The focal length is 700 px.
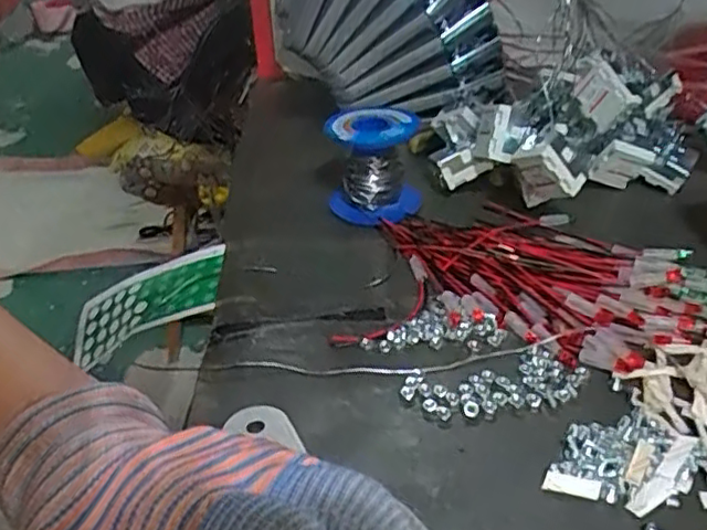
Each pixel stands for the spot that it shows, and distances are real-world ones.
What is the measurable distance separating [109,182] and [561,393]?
2.041m

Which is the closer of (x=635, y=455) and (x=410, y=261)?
(x=635, y=455)

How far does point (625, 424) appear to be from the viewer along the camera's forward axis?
1.006ft

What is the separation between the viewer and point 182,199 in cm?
122.9

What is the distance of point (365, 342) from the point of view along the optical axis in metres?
0.360

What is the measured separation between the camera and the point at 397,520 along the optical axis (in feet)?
0.668

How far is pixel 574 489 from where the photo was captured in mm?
283

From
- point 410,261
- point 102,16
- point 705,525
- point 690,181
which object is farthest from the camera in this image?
point 102,16

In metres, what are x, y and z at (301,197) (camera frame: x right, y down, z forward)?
(-0.040, -0.052, 0.534)

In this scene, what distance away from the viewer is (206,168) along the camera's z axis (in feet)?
3.986

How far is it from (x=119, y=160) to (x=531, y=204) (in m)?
0.932

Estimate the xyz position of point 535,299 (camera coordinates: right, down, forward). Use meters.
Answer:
(0.098, 0.019, 0.376)

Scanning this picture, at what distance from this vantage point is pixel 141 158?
1.206 meters

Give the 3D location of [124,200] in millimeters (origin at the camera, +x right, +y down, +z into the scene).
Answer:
(-696, -196, 2115)

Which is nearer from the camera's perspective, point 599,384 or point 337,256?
point 599,384

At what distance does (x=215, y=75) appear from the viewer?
815mm

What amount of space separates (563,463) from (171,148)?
1.008m

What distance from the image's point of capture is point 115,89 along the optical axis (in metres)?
1.114

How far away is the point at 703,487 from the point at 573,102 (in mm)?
285

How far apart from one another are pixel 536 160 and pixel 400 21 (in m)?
0.191

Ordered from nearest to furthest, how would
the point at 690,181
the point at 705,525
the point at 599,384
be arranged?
1. the point at 705,525
2. the point at 599,384
3. the point at 690,181

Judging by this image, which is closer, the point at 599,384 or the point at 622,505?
the point at 622,505

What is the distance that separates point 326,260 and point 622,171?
8.57 inches
